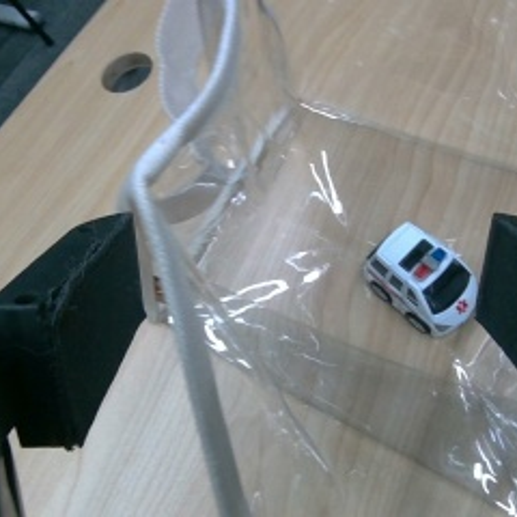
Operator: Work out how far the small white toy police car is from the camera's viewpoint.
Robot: The small white toy police car sits about 247 millimetres away.
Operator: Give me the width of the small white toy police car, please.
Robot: roughly 63 millimetres
